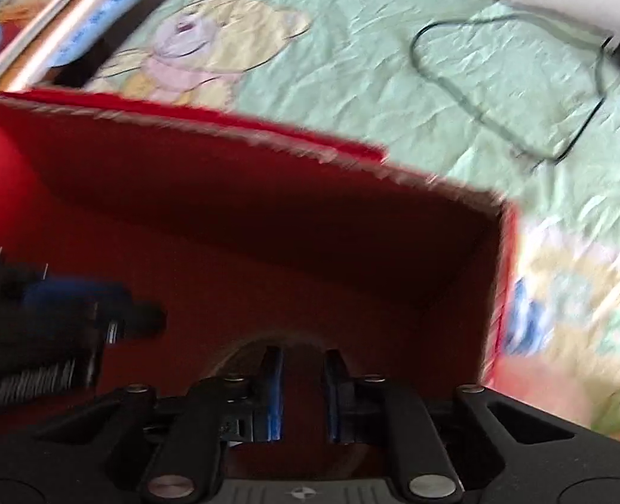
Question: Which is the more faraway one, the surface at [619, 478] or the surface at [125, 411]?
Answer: surface at [125, 411]

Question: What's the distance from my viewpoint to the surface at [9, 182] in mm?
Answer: 254

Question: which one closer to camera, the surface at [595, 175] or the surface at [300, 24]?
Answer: surface at [595, 175]

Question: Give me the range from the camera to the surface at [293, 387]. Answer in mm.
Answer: 254

